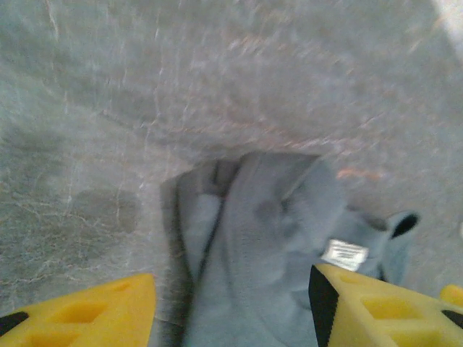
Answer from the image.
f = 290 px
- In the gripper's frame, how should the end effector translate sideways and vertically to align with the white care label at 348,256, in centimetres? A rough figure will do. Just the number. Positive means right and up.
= (8, -6)
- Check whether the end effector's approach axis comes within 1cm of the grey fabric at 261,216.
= No
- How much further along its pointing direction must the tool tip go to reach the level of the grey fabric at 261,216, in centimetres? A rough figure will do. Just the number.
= 6
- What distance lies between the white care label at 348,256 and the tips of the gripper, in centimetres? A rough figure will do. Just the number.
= 12
